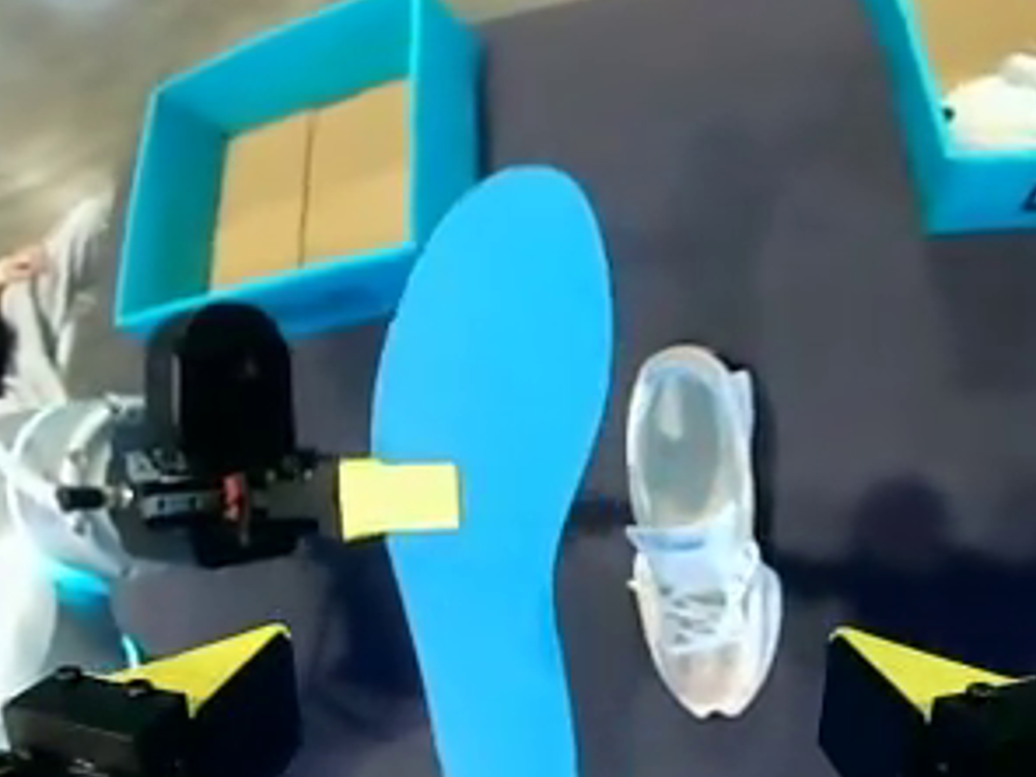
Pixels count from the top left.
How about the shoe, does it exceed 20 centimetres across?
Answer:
No.
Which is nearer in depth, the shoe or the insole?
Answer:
The insole.
